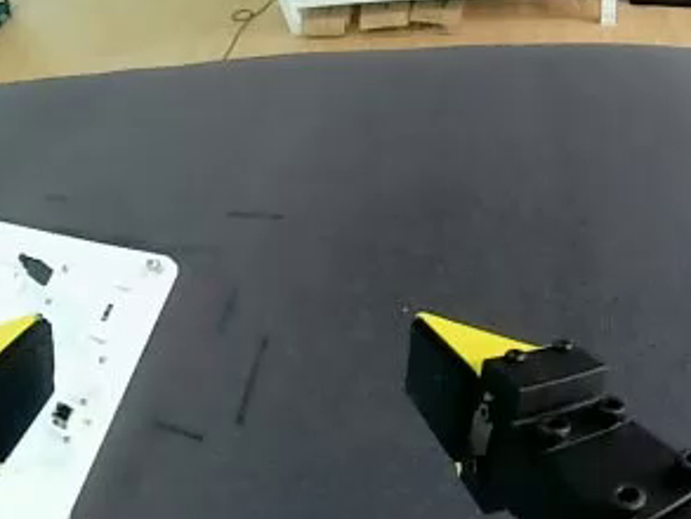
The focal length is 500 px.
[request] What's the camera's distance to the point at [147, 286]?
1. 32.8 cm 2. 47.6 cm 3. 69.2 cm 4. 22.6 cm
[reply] 1
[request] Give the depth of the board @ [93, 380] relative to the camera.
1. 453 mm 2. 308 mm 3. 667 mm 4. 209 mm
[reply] 2
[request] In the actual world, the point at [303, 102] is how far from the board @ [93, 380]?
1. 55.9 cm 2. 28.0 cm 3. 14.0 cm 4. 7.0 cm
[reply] 2
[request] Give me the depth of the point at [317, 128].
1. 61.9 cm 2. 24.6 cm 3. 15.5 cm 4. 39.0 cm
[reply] 4
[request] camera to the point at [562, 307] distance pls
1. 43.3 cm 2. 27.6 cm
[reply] 2
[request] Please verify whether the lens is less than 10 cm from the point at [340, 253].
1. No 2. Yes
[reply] 1
